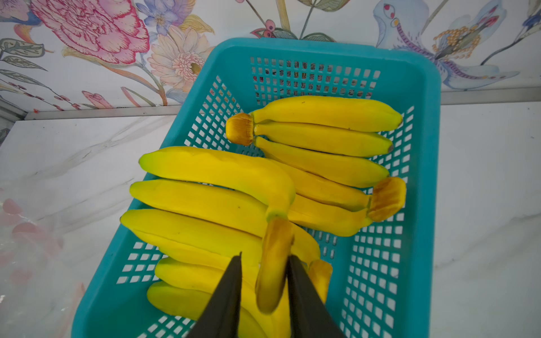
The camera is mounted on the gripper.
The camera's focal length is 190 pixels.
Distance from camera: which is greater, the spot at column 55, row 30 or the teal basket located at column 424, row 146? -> spot at column 55, row 30
